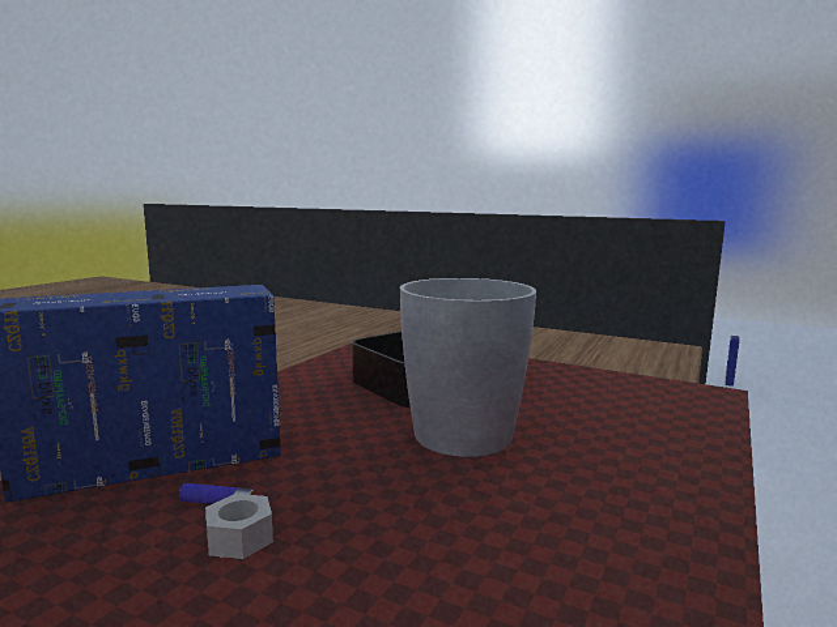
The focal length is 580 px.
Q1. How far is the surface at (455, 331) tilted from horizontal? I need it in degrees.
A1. 86

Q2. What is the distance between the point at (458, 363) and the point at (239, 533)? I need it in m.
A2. 0.168

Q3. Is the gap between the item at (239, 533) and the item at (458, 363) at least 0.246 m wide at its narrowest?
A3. No

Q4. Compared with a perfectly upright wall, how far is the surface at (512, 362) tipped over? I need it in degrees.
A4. 5

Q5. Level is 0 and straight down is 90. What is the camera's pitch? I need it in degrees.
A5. 12

